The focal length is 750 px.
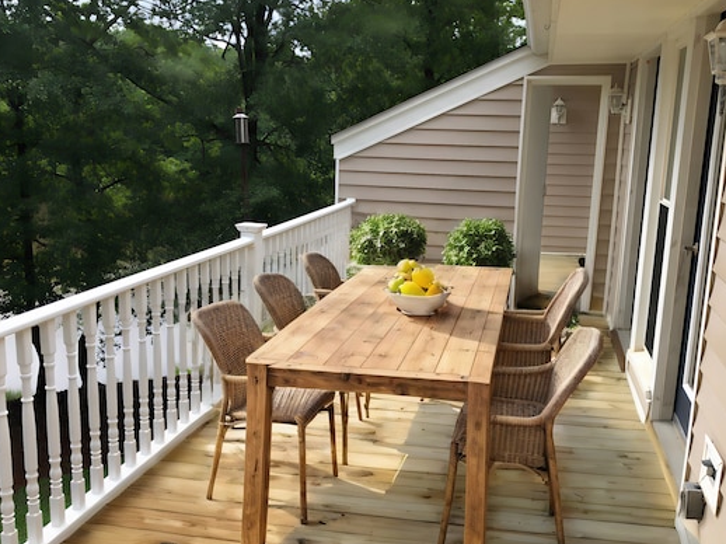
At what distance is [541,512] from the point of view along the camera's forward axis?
10.3ft

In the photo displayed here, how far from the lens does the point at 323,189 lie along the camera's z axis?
1452cm

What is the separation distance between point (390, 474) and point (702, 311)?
5.12 feet

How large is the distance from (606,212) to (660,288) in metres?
2.76

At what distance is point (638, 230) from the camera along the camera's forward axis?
5.55 m

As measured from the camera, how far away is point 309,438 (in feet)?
12.8

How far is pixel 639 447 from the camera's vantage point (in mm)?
3820

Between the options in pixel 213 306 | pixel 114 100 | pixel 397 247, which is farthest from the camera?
pixel 114 100

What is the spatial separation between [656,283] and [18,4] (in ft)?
37.4

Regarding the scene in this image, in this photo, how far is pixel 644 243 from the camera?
4721 millimetres

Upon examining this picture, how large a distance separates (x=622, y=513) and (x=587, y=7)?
2412 millimetres

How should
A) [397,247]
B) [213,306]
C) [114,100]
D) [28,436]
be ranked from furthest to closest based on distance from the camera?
1. [114,100]
2. [397,247]
3. [213,306]
4. [28,436]

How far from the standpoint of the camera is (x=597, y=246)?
6706mm

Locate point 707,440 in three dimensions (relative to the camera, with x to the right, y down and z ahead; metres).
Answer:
(1.26, 0.62, 2.72)

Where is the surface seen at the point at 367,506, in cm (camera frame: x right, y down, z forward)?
(2, 100, 318)

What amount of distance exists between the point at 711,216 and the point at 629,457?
1.24 m

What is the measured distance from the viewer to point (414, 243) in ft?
21.5

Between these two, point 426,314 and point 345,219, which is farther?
point 345,219

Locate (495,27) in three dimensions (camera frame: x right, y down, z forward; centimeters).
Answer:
(251, -463, 1429)

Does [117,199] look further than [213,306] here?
Yes

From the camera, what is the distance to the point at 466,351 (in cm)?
286

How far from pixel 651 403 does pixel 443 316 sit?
139cm

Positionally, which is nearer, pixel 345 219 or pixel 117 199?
pixel 345 219
